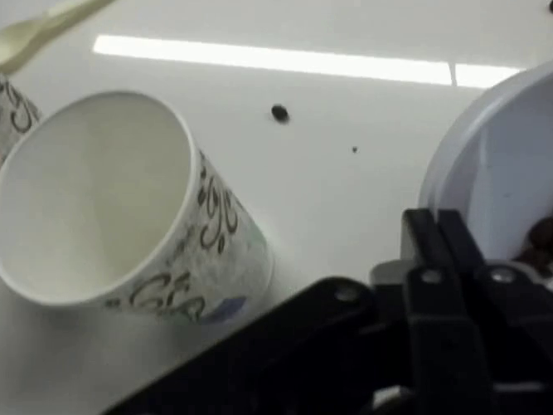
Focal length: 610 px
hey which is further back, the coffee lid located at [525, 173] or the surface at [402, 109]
the surface at [402, 109]

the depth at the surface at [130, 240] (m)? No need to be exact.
0.31 m

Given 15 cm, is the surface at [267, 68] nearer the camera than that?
no

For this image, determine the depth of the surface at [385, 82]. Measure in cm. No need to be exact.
34 cm

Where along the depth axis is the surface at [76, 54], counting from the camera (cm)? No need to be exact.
44 cm

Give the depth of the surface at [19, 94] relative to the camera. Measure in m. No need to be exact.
0.31 m

